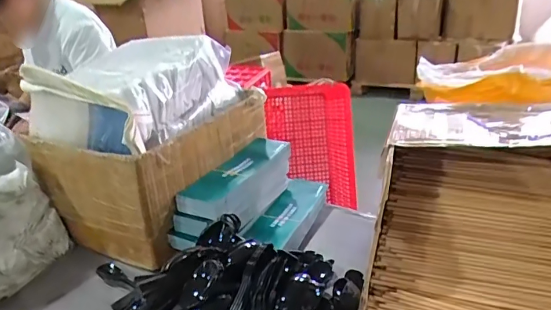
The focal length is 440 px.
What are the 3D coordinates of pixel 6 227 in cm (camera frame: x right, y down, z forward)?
(-45.1, 12.1, 73.4)

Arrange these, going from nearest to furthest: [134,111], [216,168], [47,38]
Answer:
[134,111]
[216,168]
[47,38]

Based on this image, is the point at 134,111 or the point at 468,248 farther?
the point at 134,111

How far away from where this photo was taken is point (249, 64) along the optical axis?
7.902 feet

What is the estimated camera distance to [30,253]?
2.438 ft

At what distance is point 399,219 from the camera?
0.646 meters

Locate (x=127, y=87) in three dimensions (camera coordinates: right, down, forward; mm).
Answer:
(-244, -110, 722)

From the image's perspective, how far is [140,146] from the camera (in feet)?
2.251

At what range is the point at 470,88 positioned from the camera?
33.24 inches

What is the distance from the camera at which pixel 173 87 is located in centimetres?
79.2

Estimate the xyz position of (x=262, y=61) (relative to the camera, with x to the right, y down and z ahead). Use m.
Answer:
(-0.083, -0.590, 2.779)

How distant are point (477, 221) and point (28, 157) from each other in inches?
29.32

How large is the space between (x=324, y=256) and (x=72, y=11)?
1066 millimetres

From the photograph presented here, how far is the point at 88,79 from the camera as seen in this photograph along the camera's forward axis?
0.809 metres

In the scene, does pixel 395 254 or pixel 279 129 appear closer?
pixel 395 254

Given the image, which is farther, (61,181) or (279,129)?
(279,129)

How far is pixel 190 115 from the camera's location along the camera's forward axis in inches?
33.55

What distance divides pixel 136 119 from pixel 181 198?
0.161 m

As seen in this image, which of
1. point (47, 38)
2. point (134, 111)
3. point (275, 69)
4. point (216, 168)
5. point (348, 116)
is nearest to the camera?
point (134, 111)

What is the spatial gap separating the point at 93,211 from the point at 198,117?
0.263 m

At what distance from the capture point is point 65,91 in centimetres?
67.3

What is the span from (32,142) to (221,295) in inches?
18.80

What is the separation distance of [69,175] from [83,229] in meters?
0.110
